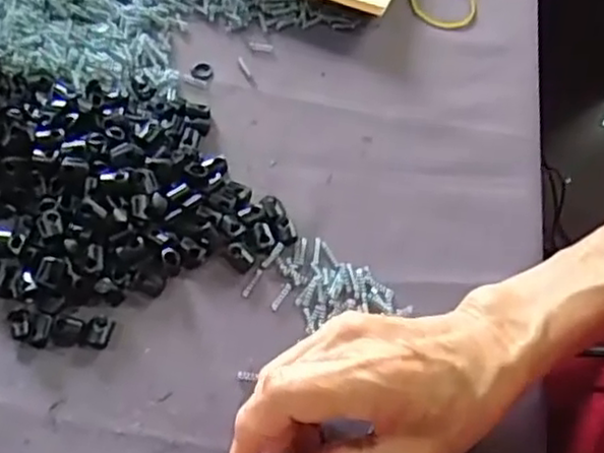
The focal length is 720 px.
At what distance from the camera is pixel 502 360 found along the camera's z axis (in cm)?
30.8

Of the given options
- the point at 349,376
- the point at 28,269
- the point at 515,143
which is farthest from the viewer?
the point at 515,143

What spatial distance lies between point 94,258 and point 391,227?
0.161m

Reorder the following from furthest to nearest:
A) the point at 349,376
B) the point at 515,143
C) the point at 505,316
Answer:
the point at 515,143 > the point at 505,316 > the point at 349,376

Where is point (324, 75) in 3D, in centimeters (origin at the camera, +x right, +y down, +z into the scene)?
(1.5, -9.6, 45.4)

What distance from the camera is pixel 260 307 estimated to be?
0.370m

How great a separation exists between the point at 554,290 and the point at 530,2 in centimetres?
25.8

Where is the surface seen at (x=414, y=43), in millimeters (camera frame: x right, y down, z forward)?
(75, -123, 476)

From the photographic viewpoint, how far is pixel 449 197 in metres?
0.419

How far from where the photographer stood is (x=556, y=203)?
3.461 ft

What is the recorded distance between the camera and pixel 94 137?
394mm

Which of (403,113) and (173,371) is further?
(403,113)

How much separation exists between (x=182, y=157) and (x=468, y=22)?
8.78 inches

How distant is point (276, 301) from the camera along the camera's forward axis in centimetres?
37.2

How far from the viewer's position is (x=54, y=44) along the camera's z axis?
42.6 centimetres

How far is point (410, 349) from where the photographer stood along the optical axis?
289 millimetres

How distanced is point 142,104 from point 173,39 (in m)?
0.061

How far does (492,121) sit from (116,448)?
28.6 cm

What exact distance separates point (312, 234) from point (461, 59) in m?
0.172

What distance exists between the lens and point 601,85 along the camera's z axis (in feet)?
2.520

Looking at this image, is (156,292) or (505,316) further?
(156,292)

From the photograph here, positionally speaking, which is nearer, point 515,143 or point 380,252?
point 380,252

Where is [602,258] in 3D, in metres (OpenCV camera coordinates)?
(0.138, 0.014, 0.335)
